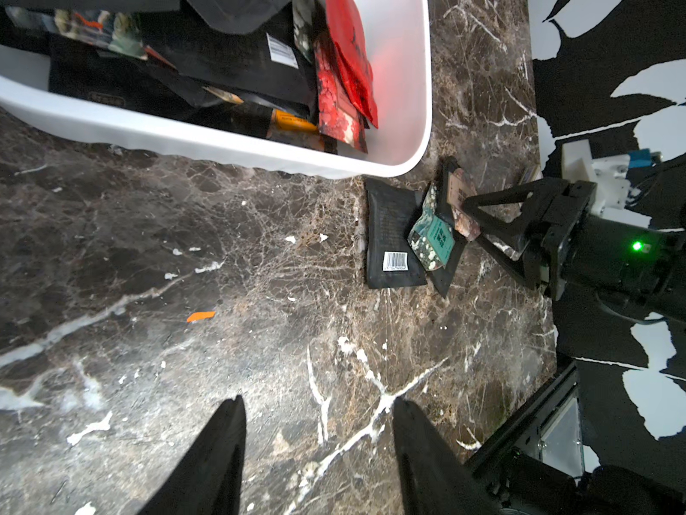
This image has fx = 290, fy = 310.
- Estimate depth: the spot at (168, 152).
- 14.5 centimeters from the camera.
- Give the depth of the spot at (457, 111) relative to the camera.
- It's 34.8 centimeters away.
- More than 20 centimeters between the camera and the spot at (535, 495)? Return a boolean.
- true
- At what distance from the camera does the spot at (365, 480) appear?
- It's roughly 24.7 centimeters from the lens.
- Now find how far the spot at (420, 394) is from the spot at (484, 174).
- About 26.7 centimeters apart.
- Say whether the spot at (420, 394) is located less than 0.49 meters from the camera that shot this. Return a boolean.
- true
